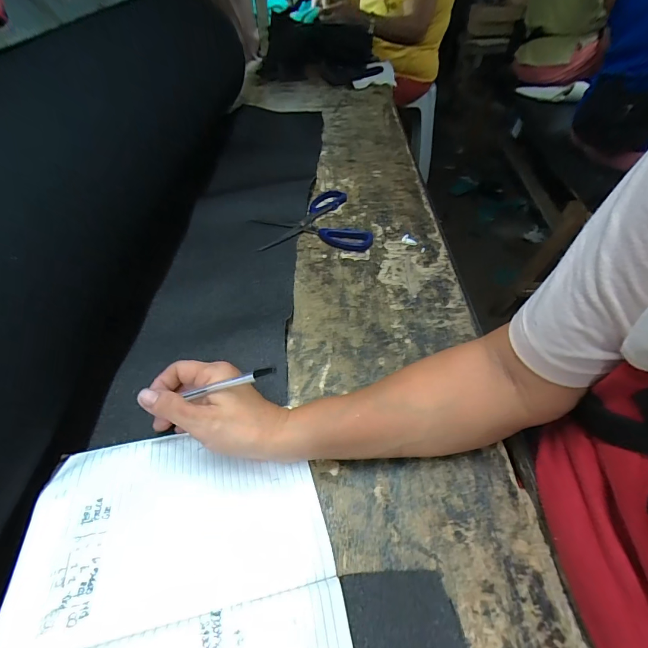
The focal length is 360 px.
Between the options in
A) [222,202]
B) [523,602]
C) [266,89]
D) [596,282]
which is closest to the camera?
[596,282]

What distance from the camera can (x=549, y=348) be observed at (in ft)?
0.814

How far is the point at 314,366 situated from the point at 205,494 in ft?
0.514

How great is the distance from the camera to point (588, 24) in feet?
4.698

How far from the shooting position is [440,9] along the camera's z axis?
1.269 metres

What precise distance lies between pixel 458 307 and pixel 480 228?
1.605 metres

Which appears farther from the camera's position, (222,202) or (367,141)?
(367,141)

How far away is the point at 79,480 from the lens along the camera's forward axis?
0.905ft

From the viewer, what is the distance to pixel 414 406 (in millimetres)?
285

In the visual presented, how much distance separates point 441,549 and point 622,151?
1.244m

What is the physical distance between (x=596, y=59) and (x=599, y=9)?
0.162 metres

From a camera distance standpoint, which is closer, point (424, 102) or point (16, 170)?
point (16, 170)

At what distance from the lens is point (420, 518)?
0.280m

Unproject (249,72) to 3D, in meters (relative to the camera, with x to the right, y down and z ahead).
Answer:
(-0.228, -0.771, 1.102)

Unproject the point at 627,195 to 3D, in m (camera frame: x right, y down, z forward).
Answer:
(0.168, -0.071, 0.199)

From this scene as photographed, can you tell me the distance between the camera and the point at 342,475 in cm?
30.6

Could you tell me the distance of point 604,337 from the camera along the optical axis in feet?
0.726

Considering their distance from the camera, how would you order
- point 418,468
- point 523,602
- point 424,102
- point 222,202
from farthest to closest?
point 424,102 → point 222,202 → point 418,468 → point 523,602

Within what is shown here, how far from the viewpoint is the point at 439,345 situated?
0.394 m

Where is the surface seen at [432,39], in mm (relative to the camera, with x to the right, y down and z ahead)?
(405, -1058, 1339)

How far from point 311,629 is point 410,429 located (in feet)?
0.472

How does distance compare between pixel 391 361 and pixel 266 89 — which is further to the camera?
pixel 266 89

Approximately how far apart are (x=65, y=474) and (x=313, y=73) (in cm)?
118.3
